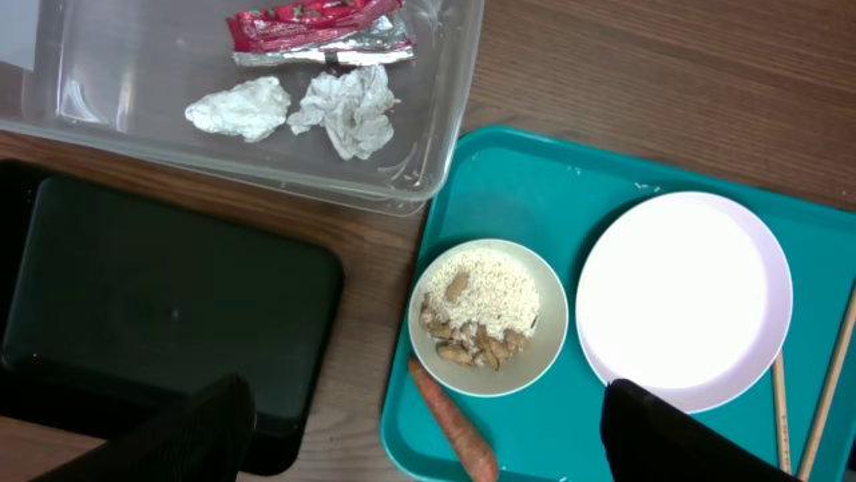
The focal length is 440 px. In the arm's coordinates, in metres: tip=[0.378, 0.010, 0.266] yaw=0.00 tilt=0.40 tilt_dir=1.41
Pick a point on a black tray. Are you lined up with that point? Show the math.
Black tray: at (162, 296)
Spot straight below the gripper: (406, 262)
Gap right in the picture ~ -0.200 m
Gap up in the picture ~ -0.028 m
Picture right, in the arm's axes = (cos(yaw), sin(yaw)) = (cos(0.00), sin(0.00)) = (1.000, 0.000)
Picture up, in the arm's axes = (-sin(yaw), cos(yaw)) = (0.000, 1.000)
Move = gap right * picture right + gap up * picture up = -0.200 * (1.000, 0.000) + (-0.028) * (0.000, 1.000) = (-0.200, -0.028) m
New position = tip + move = (0.378, 0.010) + (-0.200, -0.028) = (0.178, -0.018) m
Length of the move = sqrt((-0.200)**2 + (-0.028)**2) = 0.202 m
Lined up (within 0.02 m)? 0.202 >= 0.02, so no
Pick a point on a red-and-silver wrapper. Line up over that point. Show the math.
Red-and-silver wrapper: at (349, 32)
Spot straight below the gripper: (406, 262)
Gap right in the picture ~ -0.042 m
Gap up in the picture ~ 0.169 m
Picture right, in the arm's axes = (cos(yaw), sin(yaw)) = (cos(0.00), sin(0.00)) = (1.000, 0.000)
Picture up, in the arm's axes = (-sin(yaw), cos(yaw)) = (0.000, 1.000)
Move = gap right * picture right + gap up * picture up = -0.042 * (1.000, 0.000) + 0.169 * (0.000, 1.000) = (-0.042, 0.169) m
New position = tip + move = (0.378, 0.010) + (-0.042, 0.169) = (0.336, 0.179) m
Length of the move = sqrt((-0.042)**2 + 0.169**2) = 0.174 m
Lined up before moving (within 0.02 m)? 0.174 >= 0.02, so no
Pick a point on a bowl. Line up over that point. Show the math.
Bowl: at (474, 380)
Spot straight below the gripper: (406, 262)
Gap right in the picture ~ 0.053 m
Gap up in the picture ~ -0.089 m
Picture right, in the arm's axes = (cos(yaw), sin(yaw)) = (cos(0.00), sin(0.00)) = (1.000, 0.000)
Picture up, in the arm's axes = (-sin(yaw), cos(yaw)) = (0.000, 1.000)
Move = gap right * picture right + gap up * picture up = 0.053 * (1.000, 0.000) + (-0.089) * (0.000, 1.000) = (0.053, -0.089) m
New position = tip + move = (0.378, 0.010) + (0.053, -0.089) = (0.431, -0.079) m
Length of the move = sqrt(0.053**2 + (-0.089)**2) = 0.104 m
Lined up before moving (within 0.02 m)? 0.104 >= 0.02, so no
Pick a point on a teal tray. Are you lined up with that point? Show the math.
Teal tray: at (537, 192)
Spot straight below the gripper: (406, 262)
Gap right in the picture ~ 0.109 m
Gap up in the picture ~ 0.060 m
Picture right, in the arm's axes = (cos(yaw), sin(yaw)) = (cos(0.00), sin(0.00)) = (1.000, 0.000)
Picture up, in the arm's axes = (-sin(yaw), cos(yaw)) = (0.000, 1.000)
Move = gap right * picture right + gap up * picture up = 0.109 * (1.000, 0.000) + 0.060 * (0.000, 1.000) = (0.109, 0.060) m
New position = tip + move = (0.378, 0.010) + (0.109, 0.060) = (0.487, 0.070) m
Length of the move = sqrt(0.109**2 + 0.060**2) = 0.124 m
Lined up (within 0.02 m)? 0.124 >= 0.02, so no
